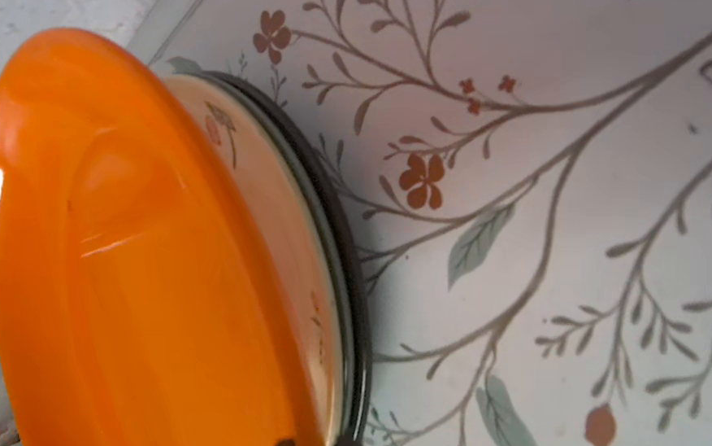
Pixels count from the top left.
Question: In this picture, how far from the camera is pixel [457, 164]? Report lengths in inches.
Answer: 5.8 inches

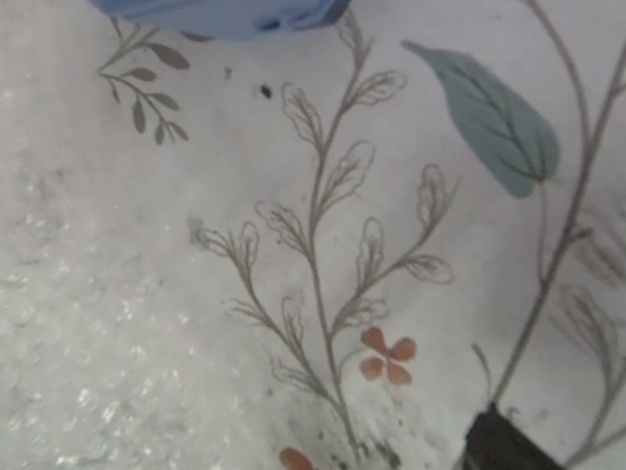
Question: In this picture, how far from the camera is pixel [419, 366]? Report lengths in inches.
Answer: 5.2 inches

